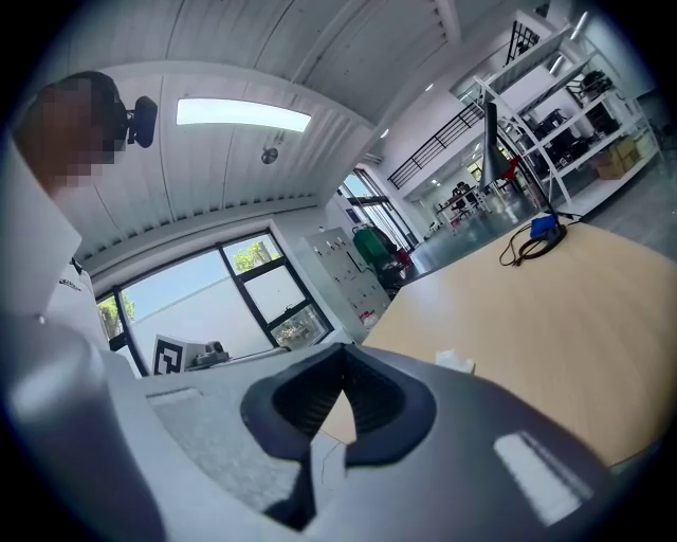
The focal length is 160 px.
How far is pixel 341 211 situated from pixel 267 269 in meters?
2.213

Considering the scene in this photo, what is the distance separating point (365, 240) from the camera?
3.263 metres

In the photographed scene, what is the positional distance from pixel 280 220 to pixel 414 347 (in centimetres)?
268.7

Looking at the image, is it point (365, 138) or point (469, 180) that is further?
point (469, 180)

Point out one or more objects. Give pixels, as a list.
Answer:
- table (540, 308)

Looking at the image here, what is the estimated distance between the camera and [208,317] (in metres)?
1.639

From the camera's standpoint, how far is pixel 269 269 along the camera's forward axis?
2401mm

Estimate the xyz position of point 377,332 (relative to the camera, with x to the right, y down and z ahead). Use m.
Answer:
(0.168, 0.328, 0.720)

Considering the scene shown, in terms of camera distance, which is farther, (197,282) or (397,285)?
(397,285)

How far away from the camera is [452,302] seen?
1.771ft

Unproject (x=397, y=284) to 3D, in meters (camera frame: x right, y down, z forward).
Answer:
(1.071, 0.390, 2.995)

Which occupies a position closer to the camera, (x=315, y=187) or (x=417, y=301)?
(x=417, y=301)

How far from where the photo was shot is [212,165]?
50.38 inches

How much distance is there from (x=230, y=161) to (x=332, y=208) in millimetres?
2439

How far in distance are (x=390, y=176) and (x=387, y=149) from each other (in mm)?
1052

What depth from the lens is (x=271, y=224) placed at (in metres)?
2.563

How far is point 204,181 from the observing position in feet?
4.509

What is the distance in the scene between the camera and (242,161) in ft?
4.968
